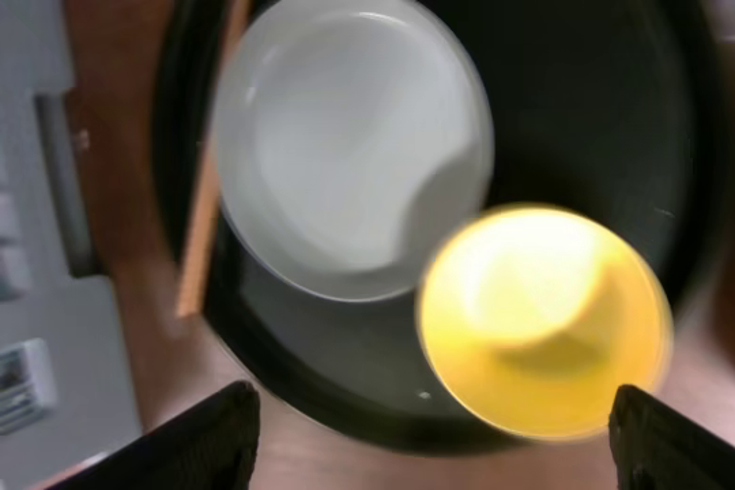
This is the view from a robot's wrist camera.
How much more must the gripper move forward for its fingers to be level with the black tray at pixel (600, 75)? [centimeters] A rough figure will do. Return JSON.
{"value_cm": 18}
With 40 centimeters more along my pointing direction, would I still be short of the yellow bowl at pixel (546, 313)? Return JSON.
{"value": false}
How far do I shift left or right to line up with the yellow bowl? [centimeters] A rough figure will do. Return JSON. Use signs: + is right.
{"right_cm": 7}
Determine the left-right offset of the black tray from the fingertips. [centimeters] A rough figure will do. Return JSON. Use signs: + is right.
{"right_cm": 9}
